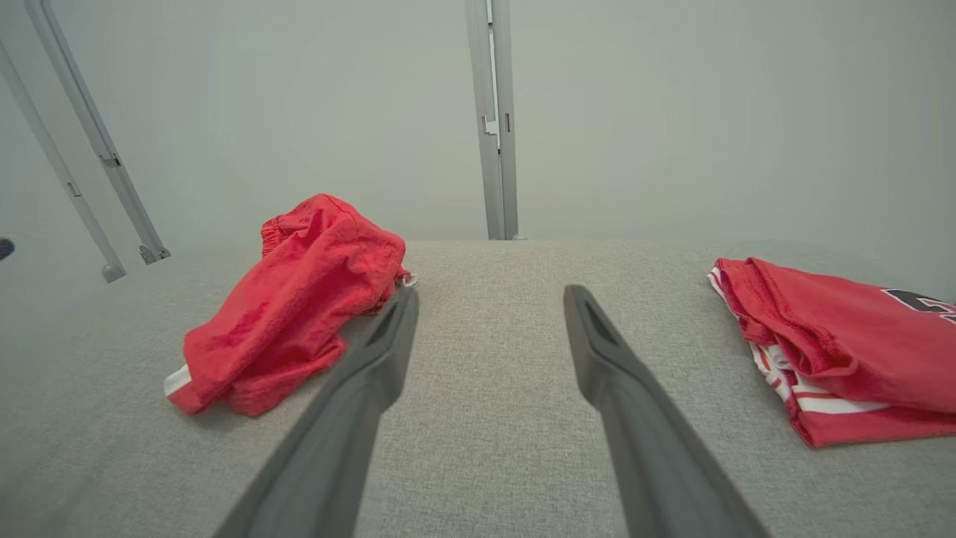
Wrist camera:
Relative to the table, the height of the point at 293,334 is 5 centimeters.
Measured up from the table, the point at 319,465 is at 16 centimeters.
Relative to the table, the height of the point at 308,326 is 5 centimeters.
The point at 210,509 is 0 centimeters above the table.
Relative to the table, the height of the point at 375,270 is 7 centimeters.
